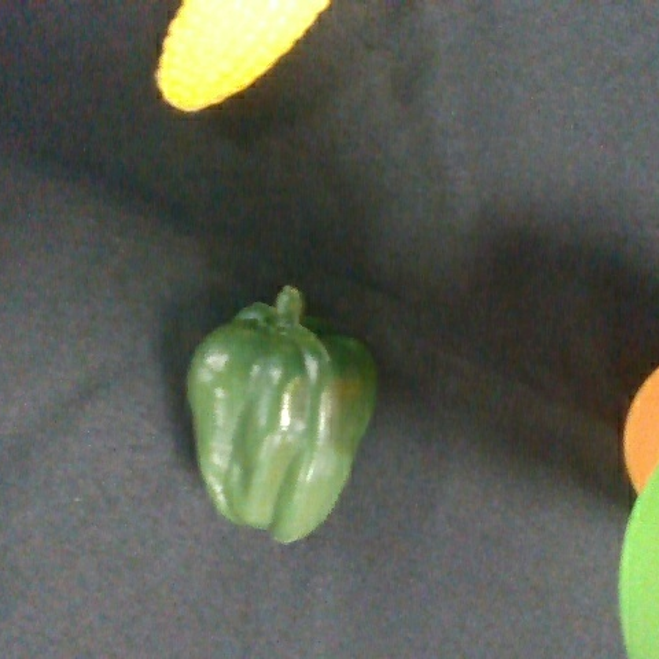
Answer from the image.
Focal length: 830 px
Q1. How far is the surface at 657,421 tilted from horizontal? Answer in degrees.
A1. 87 degrees.

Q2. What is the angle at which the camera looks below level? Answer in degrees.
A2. 86 degrees.

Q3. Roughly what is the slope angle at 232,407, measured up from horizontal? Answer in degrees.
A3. 23 degrees.

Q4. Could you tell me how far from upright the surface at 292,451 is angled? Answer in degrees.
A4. 72 degrees.

